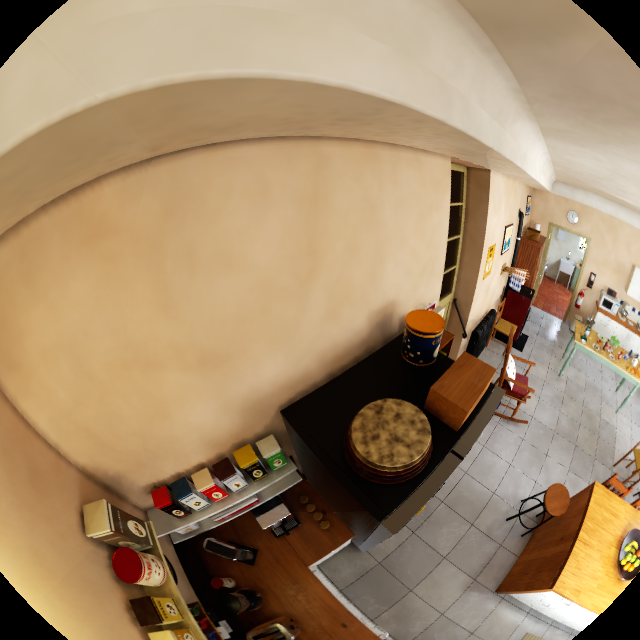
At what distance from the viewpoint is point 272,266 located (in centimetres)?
82.0

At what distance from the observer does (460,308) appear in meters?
2.604

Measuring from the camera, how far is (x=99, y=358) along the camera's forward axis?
545mm

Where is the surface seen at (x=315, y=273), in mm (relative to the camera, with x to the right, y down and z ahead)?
(-18, -181, 945)

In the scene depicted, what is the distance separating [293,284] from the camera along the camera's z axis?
0.904 meters

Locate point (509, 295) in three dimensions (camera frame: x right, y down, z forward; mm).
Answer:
(3309, -428, 3379)

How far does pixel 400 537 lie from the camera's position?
160.3 centimetres

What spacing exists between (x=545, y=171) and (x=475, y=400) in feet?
10.839

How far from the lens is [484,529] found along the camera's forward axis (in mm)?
1416

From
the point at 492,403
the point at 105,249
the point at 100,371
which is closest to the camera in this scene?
the point at 105,249

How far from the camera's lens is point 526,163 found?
1.004m

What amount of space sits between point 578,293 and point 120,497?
24.346 feet

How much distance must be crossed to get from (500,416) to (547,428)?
84.4 cm

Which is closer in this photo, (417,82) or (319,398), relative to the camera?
(417,82)

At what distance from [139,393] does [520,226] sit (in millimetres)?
4873

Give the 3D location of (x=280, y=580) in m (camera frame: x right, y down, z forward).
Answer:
(-0.241, 1.590, 0.871)

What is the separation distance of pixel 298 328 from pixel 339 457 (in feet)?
1.824

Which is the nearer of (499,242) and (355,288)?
(355,288)

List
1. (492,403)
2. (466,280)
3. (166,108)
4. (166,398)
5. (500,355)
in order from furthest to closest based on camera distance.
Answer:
(500,355) > (466,280) > (492,403) > (166,398) > (166,108)

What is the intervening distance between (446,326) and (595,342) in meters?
2.978

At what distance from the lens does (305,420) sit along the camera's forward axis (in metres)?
1.035

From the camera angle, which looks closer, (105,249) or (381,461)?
(105,249)

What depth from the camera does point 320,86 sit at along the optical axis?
0.246 m
